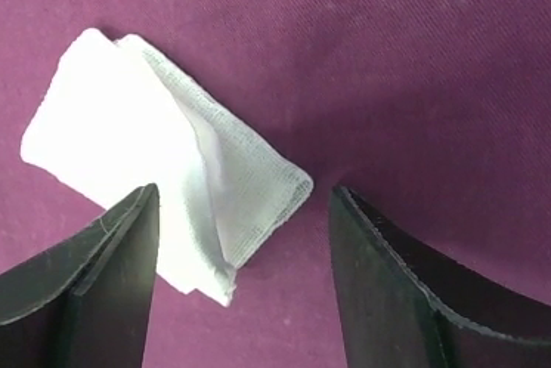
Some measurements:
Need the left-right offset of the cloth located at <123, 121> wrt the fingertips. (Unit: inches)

Left: 1.3 inches.

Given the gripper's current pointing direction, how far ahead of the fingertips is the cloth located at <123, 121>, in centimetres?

About 2.4 centimetres.

